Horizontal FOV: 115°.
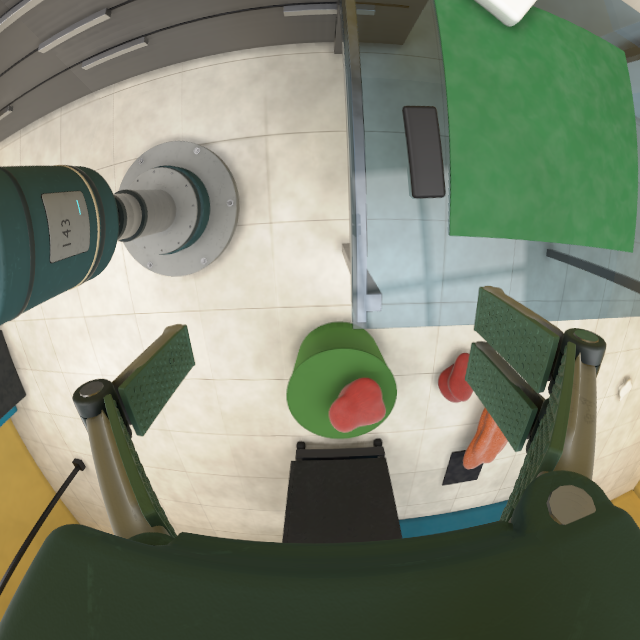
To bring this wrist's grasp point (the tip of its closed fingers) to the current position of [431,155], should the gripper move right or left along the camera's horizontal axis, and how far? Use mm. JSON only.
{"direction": "right", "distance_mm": 173}

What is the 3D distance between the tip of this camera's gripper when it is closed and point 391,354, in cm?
127.2

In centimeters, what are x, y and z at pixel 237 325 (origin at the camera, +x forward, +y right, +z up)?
(135.5, -35.7, -2.4)

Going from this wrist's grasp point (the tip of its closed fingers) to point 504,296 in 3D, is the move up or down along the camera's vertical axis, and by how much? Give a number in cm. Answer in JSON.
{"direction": "up", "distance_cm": 2.4}

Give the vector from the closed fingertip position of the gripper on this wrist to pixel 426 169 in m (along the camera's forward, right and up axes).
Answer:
(0.281, 0.165, 0.254)

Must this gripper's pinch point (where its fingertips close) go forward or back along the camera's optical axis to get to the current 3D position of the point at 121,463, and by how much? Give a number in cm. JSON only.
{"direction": "back", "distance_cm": 10.2}

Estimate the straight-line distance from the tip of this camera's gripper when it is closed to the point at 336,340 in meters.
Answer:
0.968

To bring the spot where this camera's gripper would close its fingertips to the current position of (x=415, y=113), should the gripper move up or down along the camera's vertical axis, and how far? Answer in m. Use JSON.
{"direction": "up", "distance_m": 0.342}

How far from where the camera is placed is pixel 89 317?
134.9cm

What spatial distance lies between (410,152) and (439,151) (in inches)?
1.96

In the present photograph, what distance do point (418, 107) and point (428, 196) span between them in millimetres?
152

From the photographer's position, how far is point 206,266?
122.1 cm

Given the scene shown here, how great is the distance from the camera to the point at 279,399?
1.494m

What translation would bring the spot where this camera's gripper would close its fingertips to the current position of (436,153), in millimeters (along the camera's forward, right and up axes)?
(270, 182, 281)

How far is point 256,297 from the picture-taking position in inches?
51.51

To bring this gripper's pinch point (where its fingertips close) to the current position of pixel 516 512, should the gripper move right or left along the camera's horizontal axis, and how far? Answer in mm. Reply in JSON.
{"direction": "right", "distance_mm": 28}

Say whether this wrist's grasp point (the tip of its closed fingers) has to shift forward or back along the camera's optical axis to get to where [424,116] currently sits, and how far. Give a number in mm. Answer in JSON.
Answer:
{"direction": "forward", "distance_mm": 248}

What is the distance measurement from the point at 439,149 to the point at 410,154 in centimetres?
5.1

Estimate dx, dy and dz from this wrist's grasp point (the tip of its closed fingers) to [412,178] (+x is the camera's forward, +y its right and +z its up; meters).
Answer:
(0.290, 0.142, 0.239)

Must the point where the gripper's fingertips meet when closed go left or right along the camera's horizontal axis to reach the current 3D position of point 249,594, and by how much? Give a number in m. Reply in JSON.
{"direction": "left", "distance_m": 0.016}
